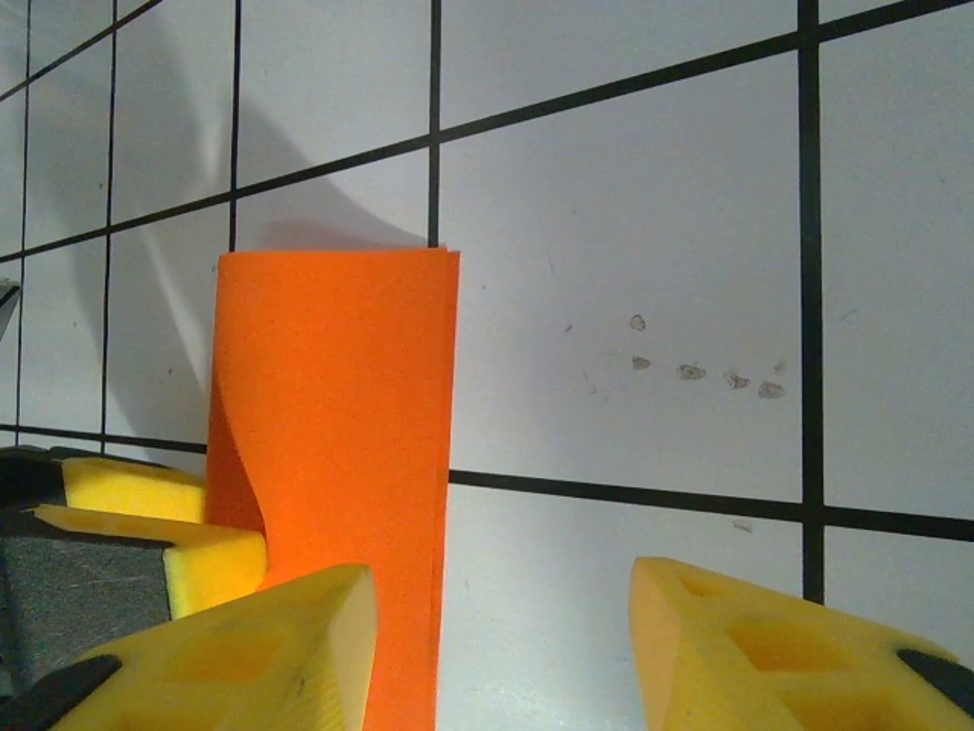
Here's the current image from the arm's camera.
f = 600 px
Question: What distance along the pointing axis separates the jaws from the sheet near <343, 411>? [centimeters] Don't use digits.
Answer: ten centimetres

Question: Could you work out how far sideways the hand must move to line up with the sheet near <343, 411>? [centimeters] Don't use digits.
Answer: left: five centimetres

